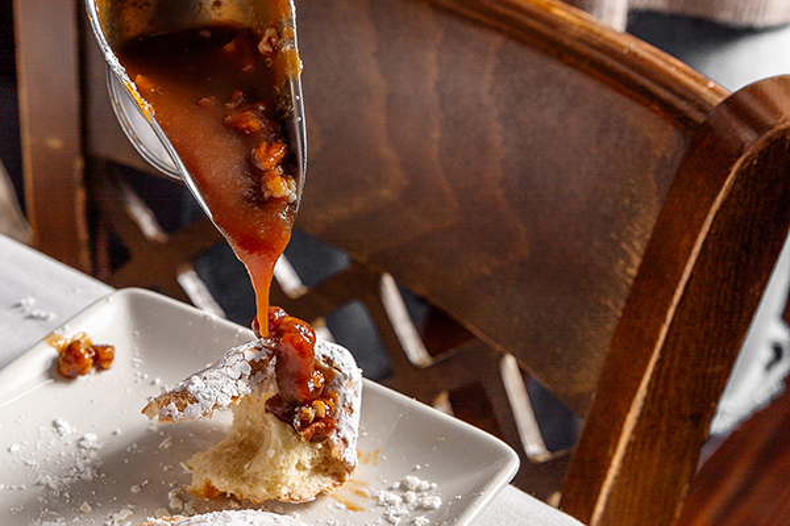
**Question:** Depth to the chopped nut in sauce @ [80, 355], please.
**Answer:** approximately 467 mm

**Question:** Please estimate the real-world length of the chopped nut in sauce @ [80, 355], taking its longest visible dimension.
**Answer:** approximately 24 mm

